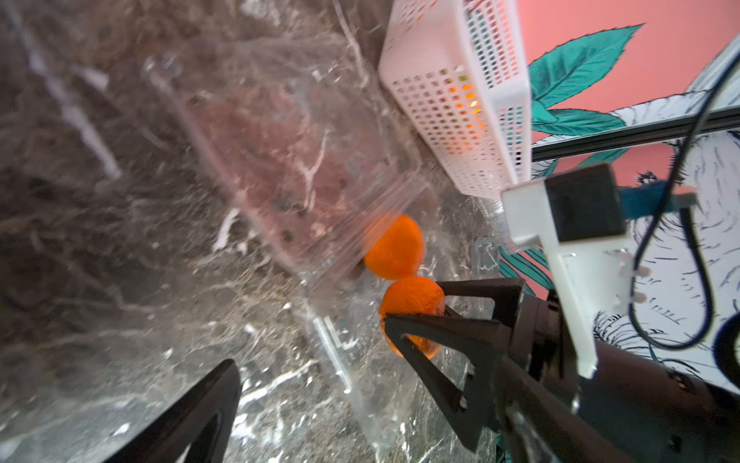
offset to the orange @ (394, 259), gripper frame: 2.6 cm right, 3.6 cm down and 12.2 cm forward
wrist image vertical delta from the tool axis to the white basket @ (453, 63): 10.3 cm up
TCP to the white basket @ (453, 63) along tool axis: 19.7 cm
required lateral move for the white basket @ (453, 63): Right
